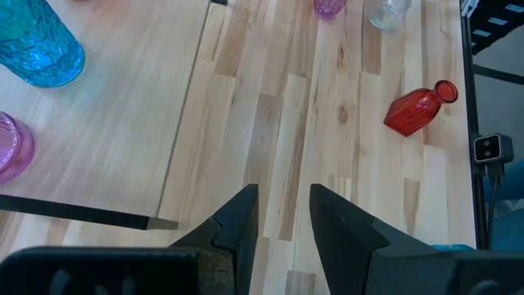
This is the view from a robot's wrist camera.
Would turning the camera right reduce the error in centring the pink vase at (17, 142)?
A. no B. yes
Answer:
A.
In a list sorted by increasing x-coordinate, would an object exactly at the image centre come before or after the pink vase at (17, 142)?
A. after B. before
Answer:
A.
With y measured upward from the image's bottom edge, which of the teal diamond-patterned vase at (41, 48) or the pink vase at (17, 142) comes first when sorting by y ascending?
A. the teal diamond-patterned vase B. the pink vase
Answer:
B.
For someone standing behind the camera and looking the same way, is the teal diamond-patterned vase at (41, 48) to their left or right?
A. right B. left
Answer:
B.
